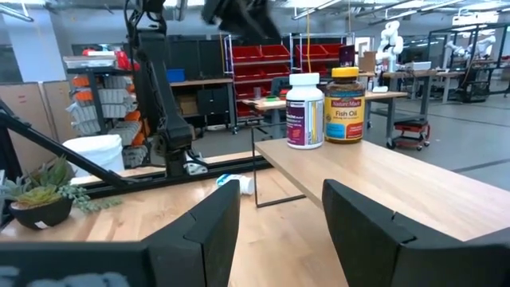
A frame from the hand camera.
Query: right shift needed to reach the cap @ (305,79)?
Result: yes
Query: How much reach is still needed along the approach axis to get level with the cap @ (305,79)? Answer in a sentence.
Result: Along where the gripper points, the separation between its tips and the cap @ (305,79) is 36.5 cm.
